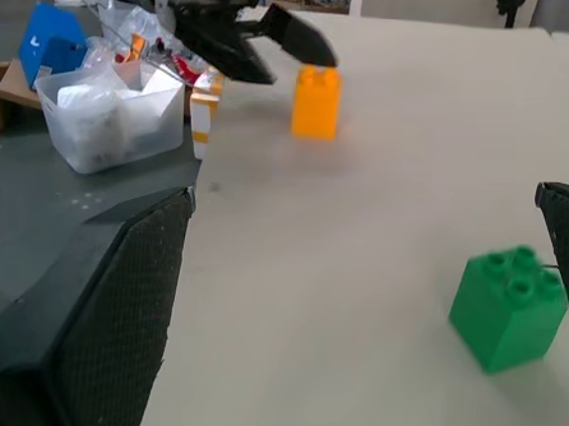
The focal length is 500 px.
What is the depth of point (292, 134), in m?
0.373
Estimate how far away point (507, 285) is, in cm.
20.9
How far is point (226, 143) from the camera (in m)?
0.351
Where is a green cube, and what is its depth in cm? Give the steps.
Location: (507, 308)
Edges: (490, 252), (525, 362)
Size in pixels = √((525 - 490)² + (362 - 252)²) = 115 px
Physical size ≈ 5.1 cm
Distance = focal length · physical size / size in pixels = 500 · 5.1 / 115 = 22.2 cm
